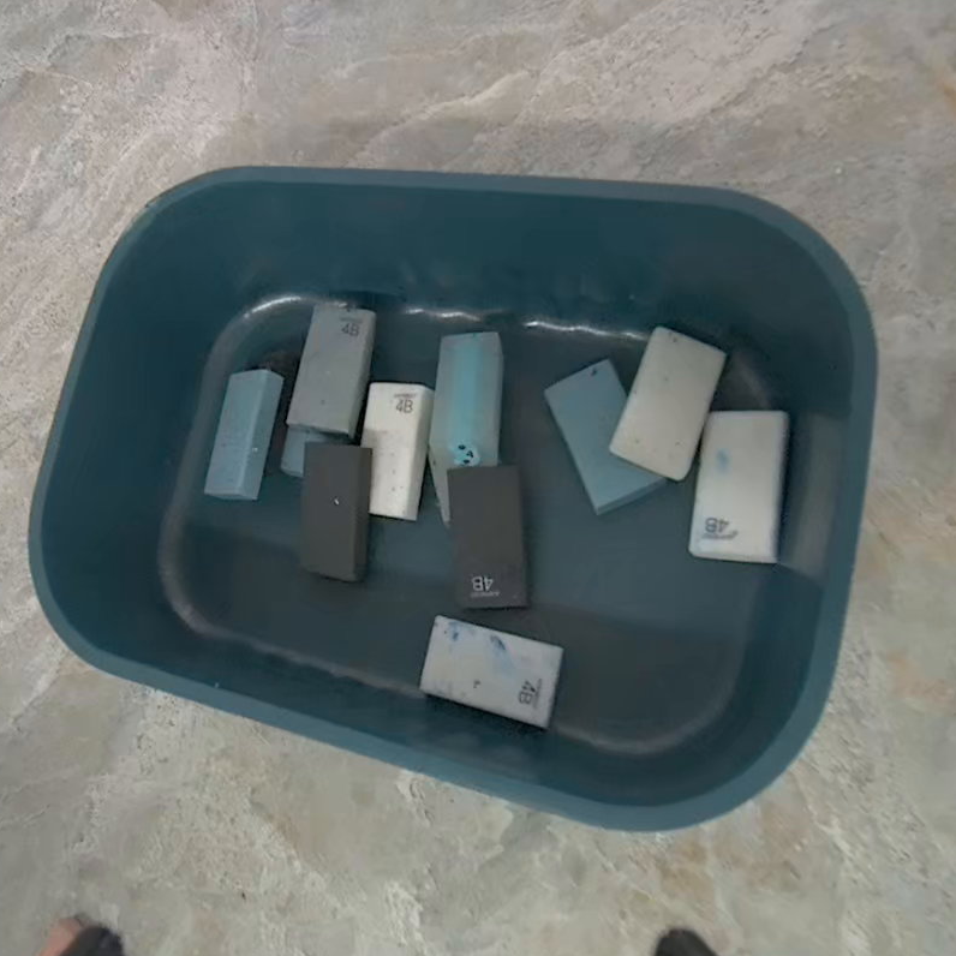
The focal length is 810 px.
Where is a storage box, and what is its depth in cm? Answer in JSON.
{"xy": [103, 493], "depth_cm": 29.4}
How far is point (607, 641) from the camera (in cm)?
26.7
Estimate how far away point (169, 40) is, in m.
0.387
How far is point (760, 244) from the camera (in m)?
0.225
